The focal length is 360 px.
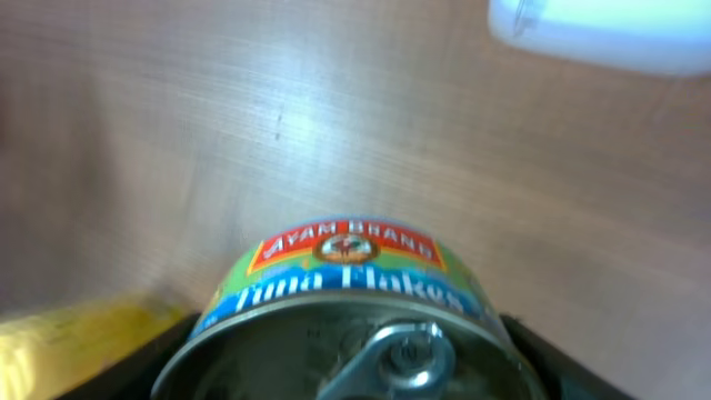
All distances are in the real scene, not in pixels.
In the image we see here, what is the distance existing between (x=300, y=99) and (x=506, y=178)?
0.382 ft

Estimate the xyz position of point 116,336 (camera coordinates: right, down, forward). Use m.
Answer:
(-0.125, 0.073, 0.190)

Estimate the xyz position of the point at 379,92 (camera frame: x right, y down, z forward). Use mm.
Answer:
(14, -55, 187)

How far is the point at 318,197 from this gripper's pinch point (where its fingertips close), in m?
0.111

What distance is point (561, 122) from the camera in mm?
158

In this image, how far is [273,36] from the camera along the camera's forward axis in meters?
0.209

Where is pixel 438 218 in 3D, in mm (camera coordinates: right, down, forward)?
(42, 10, 177)

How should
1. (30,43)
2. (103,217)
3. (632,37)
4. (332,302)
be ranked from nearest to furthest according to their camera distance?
(332,302), (632,37), (103,217), (30,43)

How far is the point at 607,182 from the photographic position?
152 mm

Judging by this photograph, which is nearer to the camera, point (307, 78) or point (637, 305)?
point (637, 305)

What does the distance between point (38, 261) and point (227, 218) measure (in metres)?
0.185

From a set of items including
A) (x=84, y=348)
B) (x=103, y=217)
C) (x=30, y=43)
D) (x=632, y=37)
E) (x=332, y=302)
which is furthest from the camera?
(x=30, y=43)

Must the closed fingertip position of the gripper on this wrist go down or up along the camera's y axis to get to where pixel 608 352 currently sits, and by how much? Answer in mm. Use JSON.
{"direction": "down", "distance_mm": 31}

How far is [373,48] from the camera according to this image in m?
0.188

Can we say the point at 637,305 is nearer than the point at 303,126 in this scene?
Yes

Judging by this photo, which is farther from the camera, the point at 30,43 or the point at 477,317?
the point at 30,43

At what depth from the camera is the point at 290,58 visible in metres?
0.205

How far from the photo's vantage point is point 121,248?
0.250m

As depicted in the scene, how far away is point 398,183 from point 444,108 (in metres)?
0.043

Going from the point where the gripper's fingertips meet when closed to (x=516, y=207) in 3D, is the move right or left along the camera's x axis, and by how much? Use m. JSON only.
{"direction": "right", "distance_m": 0.075}

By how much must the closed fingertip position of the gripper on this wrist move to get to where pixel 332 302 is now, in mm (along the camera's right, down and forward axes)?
(-3, -17, -34)

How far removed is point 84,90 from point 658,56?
0.345 m

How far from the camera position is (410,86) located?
182mm

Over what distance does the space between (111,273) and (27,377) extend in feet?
0.384

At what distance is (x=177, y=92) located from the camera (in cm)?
23.4

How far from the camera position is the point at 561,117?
0.158 meters

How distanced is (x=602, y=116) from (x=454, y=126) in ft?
0.202
